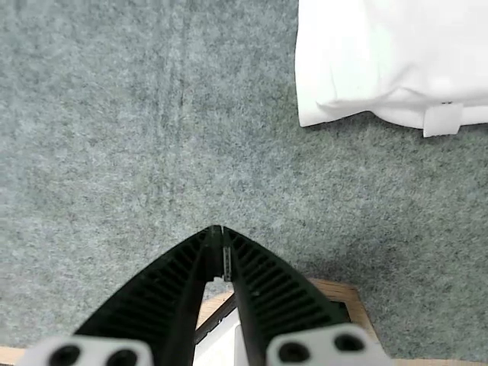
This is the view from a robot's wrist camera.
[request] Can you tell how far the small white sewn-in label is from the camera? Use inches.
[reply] 6.4 inches
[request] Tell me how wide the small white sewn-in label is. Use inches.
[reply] 0.7 inches
